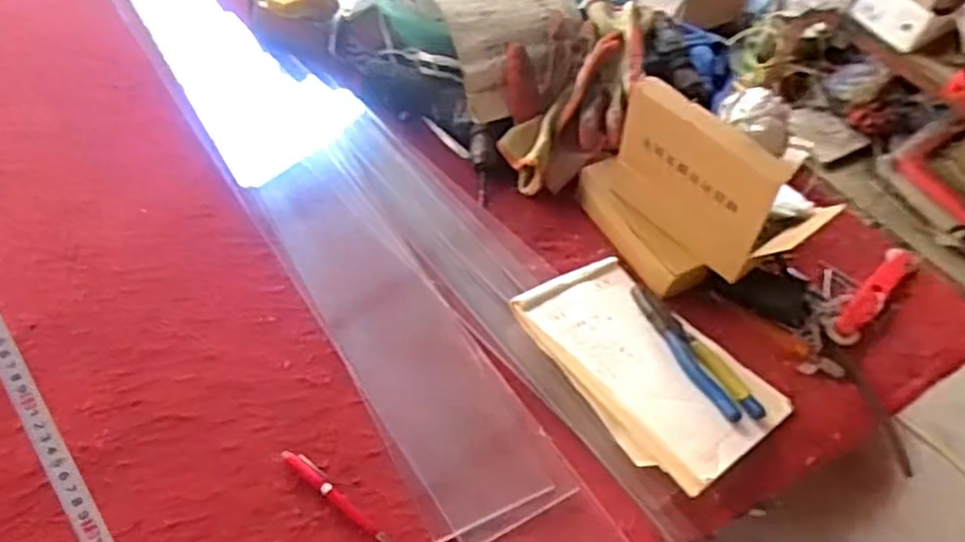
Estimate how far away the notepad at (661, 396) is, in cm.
77.6
